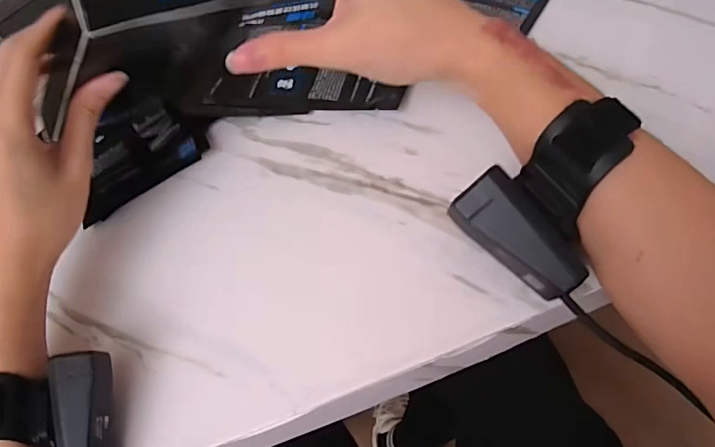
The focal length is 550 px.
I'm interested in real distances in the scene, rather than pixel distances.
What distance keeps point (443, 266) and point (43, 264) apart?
0.224 metres

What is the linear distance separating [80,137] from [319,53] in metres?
0.138

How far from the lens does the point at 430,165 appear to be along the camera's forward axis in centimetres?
33.1

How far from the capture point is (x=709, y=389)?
0.222m

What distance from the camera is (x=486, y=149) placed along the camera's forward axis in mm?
330

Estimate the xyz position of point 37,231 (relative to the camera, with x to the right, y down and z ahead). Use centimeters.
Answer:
(-17.6, -0.3, 26.4)

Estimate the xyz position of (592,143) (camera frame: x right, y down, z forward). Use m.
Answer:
(0.105, -0.039, 0.230)

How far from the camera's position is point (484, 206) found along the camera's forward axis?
0.253m

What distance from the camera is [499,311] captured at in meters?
0.270

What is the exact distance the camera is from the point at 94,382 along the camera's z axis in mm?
252

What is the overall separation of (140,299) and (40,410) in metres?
0.097

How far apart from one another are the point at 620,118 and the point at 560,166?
42 mm

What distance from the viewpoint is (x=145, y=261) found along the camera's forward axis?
334mm

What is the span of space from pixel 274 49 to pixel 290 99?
0.105m

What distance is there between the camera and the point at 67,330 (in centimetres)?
32.4

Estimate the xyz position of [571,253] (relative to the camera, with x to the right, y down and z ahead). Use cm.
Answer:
(10.1, 1.3, 24.5)

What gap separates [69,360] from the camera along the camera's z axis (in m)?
0.254
